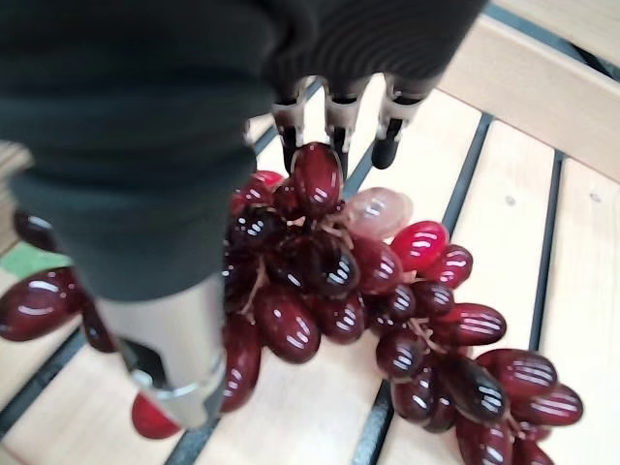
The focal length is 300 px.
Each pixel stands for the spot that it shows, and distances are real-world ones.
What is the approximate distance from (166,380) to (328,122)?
126mm

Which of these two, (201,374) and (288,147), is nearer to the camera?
(201,374)

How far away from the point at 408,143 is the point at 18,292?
24.5 centimetres

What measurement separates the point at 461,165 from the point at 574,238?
0.312 feet

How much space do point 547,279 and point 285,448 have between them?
0.198 m

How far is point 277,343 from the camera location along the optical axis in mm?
107

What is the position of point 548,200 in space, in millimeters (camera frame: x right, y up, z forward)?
(194, 36, 235)

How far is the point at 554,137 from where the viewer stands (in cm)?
25.3

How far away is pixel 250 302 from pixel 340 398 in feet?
0.223

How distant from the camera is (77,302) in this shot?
105mm

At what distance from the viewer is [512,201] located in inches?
9.03

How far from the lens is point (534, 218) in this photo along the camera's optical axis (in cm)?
22.5

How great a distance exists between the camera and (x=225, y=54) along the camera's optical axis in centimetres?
4.2

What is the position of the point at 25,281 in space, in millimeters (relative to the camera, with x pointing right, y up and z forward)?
(-87, -11, 99)

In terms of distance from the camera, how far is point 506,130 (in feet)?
0.852

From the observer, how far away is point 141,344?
0.064 meters

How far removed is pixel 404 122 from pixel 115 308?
129mm

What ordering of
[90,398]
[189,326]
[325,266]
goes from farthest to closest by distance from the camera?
[90,398] → [325,266] → [189,326]

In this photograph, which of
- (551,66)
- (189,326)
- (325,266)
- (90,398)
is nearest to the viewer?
(189,326)

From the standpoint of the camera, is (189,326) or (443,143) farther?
(443,143)

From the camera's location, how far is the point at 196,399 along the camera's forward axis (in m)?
0.077

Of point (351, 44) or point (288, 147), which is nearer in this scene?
point (351, 44)

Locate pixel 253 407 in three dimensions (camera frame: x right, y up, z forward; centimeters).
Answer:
(-1.9, -7.1, 13.6)
